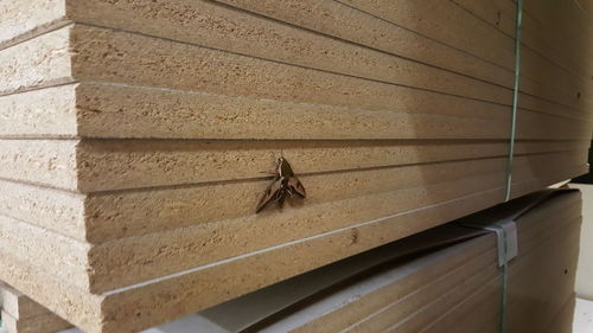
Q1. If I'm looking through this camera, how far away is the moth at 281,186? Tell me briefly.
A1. That's 0.361 meters.

